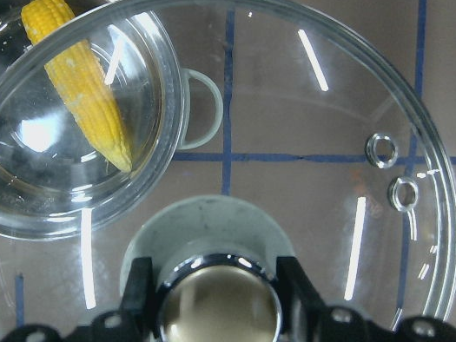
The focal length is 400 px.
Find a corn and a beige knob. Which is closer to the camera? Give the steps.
Corn: at (75, 72), depth: about 34.6 cm
Beige knob: at (223, 303), depth: about 13.0 cm
Compare the depths: 13.0 < 34.6
Closer: beige knob
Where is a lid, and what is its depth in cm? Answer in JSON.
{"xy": [327, 153], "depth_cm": 49.3}
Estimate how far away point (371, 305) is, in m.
0.57
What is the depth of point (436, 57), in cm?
49.5
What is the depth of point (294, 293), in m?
0.13
